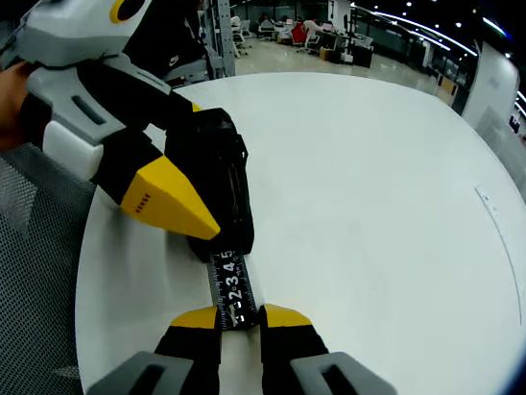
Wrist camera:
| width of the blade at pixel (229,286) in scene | 0.022 m. |
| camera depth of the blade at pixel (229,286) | 0.117 m. |
